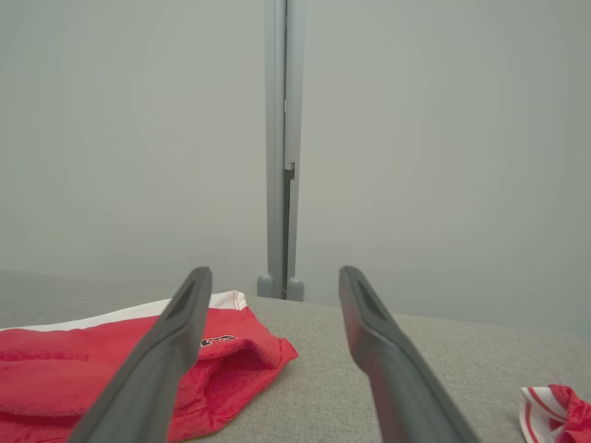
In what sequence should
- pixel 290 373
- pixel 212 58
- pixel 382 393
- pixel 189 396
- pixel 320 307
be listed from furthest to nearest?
pixel 212 58, pixel 320 307, pixel 290 373, pixel 189 396, pixel 382 393

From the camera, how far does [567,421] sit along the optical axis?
0.205 m

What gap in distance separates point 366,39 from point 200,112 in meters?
0.337

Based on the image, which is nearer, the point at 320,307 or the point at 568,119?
the point at 320,307

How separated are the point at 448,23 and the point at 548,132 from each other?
25.0cm

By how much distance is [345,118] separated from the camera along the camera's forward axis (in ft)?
2.024

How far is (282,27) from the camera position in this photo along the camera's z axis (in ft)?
1.943

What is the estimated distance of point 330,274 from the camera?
722 mm

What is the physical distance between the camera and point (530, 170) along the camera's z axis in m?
0.593

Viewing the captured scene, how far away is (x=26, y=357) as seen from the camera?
22.7 cm

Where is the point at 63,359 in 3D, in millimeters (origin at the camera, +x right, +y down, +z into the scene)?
(-185, 110, 226)

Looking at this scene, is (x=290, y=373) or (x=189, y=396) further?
(x=290, y=373)

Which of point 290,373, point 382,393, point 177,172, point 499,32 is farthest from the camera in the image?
point 177,172

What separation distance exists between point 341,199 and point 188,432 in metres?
0.529

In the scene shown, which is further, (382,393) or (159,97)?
(159,97)

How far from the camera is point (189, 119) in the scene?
66.3cm

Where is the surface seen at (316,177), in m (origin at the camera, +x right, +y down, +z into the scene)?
(0.042, -0.089, 0.660)

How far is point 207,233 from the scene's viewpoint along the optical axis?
2.428ft

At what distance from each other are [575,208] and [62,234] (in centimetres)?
115.7

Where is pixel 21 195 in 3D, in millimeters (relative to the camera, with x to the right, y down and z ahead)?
(-729, -73, 780)

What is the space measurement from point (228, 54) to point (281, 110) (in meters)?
0.144

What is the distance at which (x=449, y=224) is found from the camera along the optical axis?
64.5 cm

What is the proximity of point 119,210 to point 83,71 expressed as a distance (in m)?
0.310
